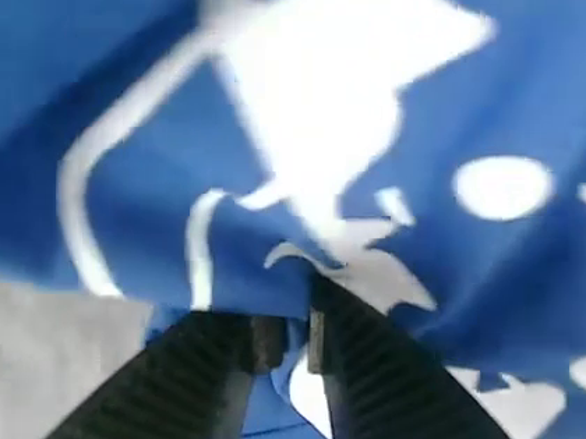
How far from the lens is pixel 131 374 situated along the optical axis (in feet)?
0.333

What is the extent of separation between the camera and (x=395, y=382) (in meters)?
0.101

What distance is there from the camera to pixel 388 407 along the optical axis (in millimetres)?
96

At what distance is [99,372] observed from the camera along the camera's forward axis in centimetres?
14.7

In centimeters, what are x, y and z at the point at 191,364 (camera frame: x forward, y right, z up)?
(10.5, -1.6, -2.3)

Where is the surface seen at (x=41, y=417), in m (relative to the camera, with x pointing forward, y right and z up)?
(0.165, -0.063, -0.049)

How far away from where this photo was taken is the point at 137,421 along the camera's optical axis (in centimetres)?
9.3

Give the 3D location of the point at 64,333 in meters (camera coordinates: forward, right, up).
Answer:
(0.140, -0.049, -0.024)

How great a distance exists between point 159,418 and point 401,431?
0.035 meters

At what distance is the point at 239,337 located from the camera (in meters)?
0.112

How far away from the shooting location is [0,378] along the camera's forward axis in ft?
0.512

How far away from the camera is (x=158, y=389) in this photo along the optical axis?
0.099 m

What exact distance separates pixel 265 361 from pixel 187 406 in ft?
0.086

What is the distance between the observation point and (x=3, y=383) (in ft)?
0.517

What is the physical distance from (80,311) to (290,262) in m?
0.046
